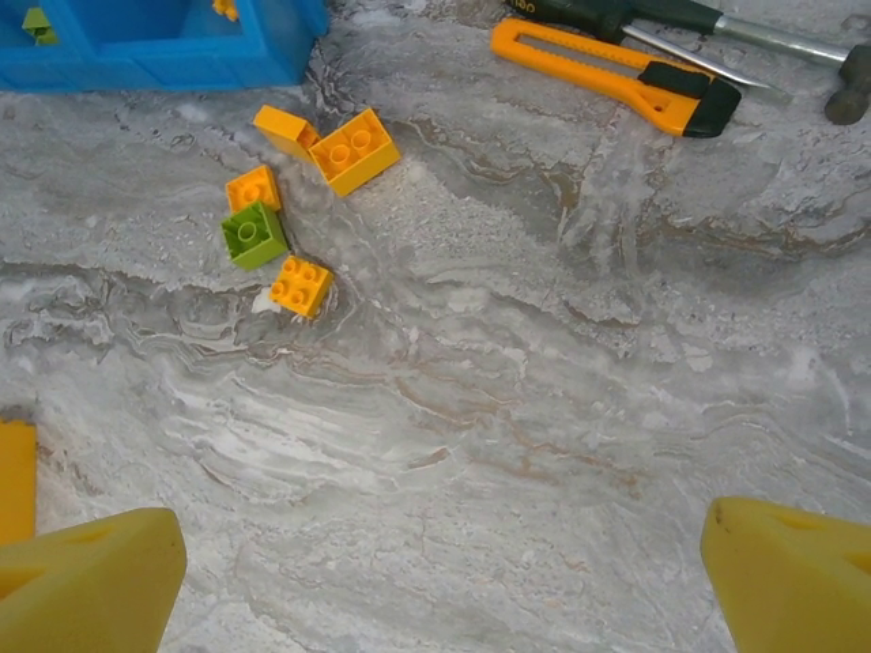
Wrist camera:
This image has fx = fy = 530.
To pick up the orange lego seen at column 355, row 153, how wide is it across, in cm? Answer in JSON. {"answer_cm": 4.8}
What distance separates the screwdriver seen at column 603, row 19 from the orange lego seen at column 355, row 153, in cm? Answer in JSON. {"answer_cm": 16.7}
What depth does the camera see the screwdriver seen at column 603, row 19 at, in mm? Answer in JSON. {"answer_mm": 309}
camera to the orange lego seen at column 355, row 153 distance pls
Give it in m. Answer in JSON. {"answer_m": 0.336}
